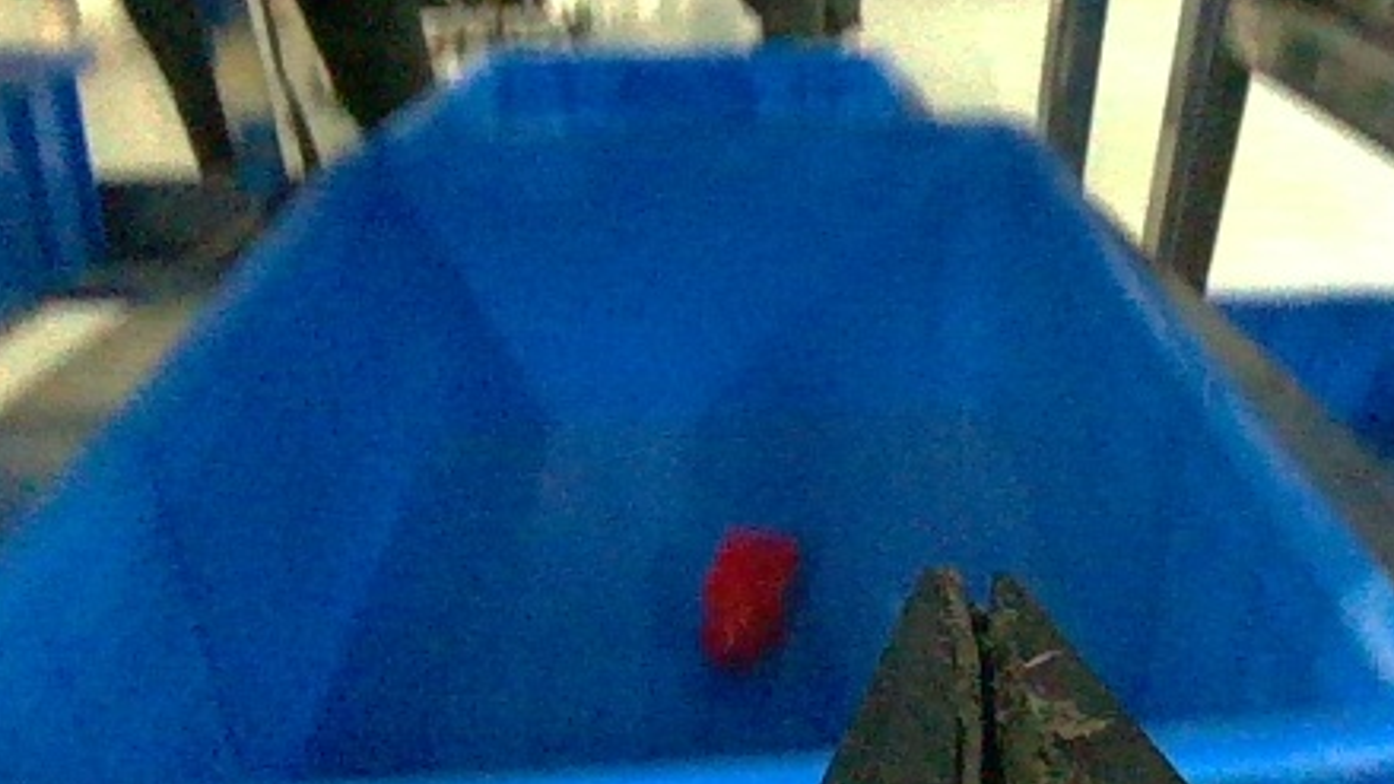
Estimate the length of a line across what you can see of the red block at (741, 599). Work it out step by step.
Real span ~ 3.8 cm
Endpoints: (702, 597), (794, 603)
Span in pixels = sqrt((794 - 702)**2 + (603 - 597)**2) = 92 px
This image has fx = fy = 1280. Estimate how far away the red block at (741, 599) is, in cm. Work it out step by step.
Depth = focal length * real span / span in pixels = 1280 * 3.8 / 92 = 52.9 cm
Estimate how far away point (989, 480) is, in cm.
63.4
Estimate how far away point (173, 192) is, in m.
1.090
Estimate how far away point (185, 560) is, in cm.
37.4
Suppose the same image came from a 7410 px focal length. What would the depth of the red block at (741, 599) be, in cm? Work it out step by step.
Depth = focal length * real span / span in pixels = 7410 * 3.8 / 92 = 306.1 cm
